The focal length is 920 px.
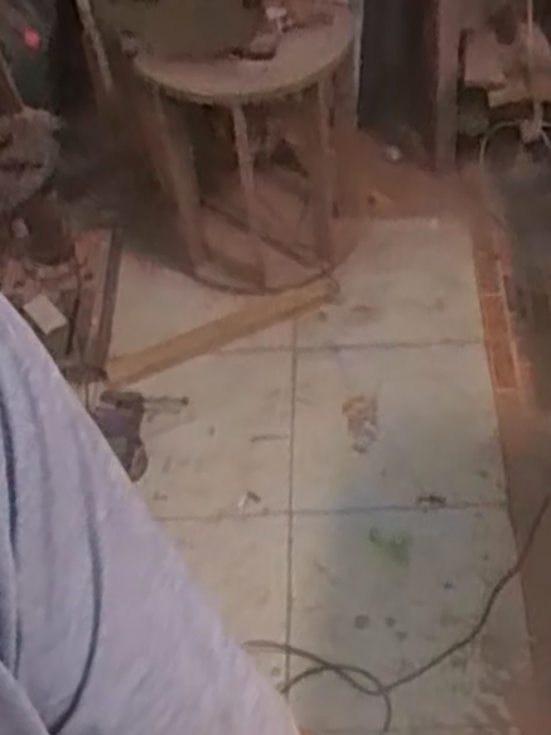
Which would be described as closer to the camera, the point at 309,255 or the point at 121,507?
the point at 121,507

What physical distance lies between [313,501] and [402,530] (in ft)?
0.577

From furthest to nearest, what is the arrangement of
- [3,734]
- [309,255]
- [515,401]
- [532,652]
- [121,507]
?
[309,255] > [515,401] > [532,652] > [121,507] > [3,734]

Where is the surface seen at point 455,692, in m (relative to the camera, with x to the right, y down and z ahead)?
(0.284, 0.514, 1.398)

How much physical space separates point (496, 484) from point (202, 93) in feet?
2.796

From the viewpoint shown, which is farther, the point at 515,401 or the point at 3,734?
the point at 515,401

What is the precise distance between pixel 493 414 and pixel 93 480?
1563 millimetres

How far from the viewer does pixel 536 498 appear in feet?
4.613

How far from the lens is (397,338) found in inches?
73.92

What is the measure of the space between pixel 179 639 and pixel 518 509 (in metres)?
1.246

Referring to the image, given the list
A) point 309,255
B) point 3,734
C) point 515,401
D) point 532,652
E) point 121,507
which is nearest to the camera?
point 3,734

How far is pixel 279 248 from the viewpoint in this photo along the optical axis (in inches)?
79.00

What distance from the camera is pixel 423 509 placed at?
1.588 metres

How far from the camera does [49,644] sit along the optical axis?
10.04 inches

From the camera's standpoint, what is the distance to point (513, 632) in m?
1.397

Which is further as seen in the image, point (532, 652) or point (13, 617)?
point (532, 652)

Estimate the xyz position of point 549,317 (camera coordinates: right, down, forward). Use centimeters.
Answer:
(57.4, -10.4, 187.9)

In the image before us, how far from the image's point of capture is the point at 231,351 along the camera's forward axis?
5.993ft

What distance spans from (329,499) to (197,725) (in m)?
1.385

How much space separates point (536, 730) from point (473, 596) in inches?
9.17

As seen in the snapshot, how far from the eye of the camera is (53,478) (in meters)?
0.259

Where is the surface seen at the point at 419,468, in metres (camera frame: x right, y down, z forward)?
(0.263, 0.186, 1.647)

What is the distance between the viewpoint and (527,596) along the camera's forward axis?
4.607ft
